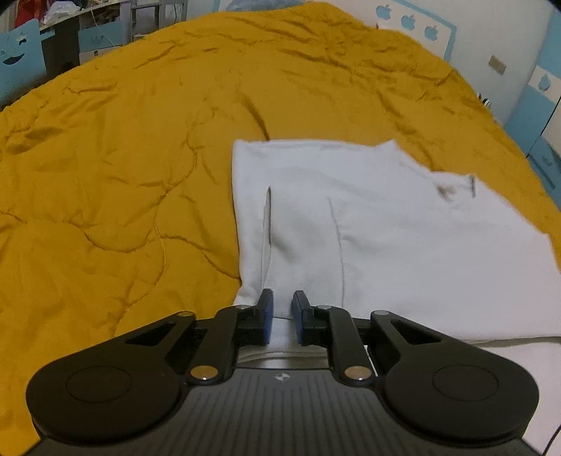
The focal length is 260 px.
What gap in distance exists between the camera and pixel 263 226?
207 millimetres

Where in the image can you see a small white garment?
(386, 239)

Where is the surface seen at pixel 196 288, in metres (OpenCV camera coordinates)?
(-0.059, 0.038, 0.174)

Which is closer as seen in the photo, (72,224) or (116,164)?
(72,224)

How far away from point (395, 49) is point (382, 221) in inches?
48.67

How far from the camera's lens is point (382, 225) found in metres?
0.220

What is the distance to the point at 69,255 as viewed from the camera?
0.161m

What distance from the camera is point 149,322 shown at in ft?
0.482

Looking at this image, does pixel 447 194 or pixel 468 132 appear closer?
pixel 447 194

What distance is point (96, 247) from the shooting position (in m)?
0.174

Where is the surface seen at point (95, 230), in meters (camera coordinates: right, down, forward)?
(-0.158, -0.002, 0.183)

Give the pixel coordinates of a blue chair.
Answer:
(21, 60)

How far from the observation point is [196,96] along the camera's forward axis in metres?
0.372

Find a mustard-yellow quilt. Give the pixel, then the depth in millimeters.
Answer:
(123,158), 248 millimeters

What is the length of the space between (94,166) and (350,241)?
10.93 inches

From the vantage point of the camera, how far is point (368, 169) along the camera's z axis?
29.4cm

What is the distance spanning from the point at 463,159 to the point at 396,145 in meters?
0.214

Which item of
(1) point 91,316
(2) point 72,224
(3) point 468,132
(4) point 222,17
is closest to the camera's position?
(1) point 91,316

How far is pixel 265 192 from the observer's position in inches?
9.03

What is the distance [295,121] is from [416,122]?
0.307m
